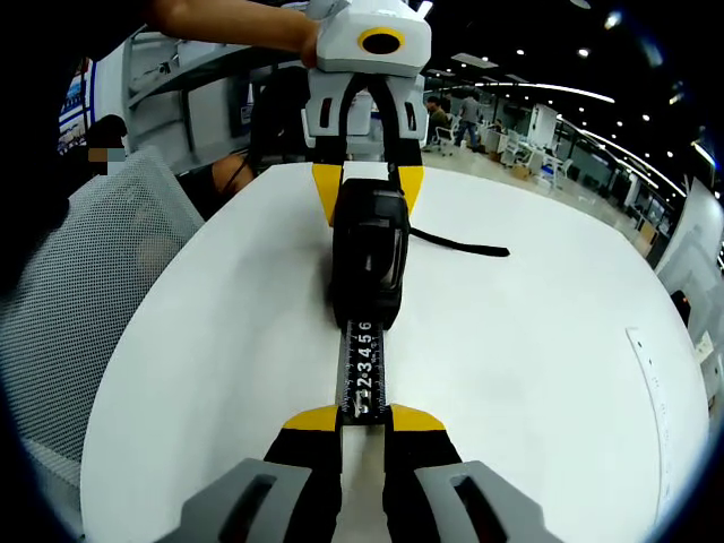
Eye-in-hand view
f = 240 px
The estimated depth of pixel (363, 171) from the camera is 436 millimeters.
Looking through the camera, the blade seen at (360, 371) is about 129 millimeters away.
From where the picture was taken, pixel (372, 334) is about 147 millimeters away.
The case seen at (370, 252) appears at a camera distance of 129 millimeters.
